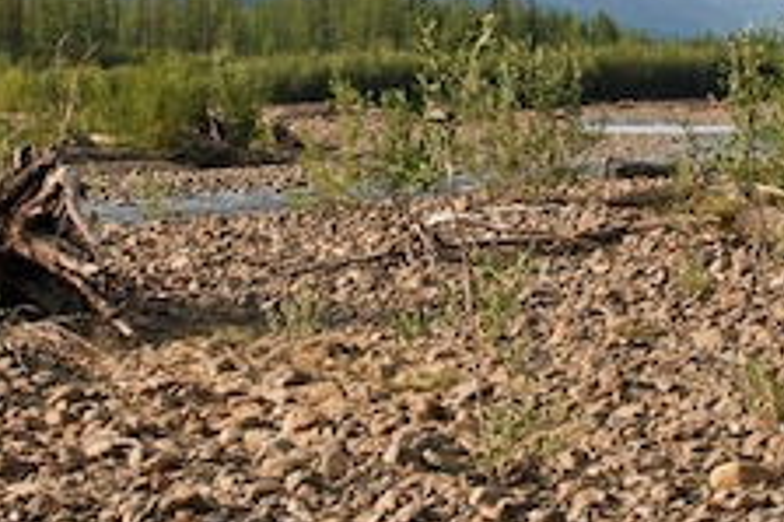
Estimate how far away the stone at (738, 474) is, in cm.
830.1
